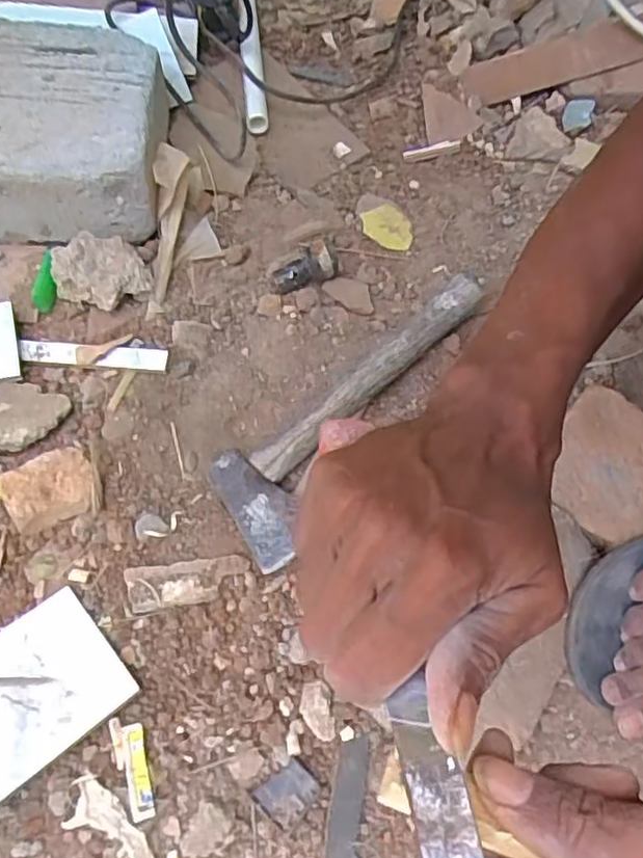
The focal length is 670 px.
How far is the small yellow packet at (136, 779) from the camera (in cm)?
46.1
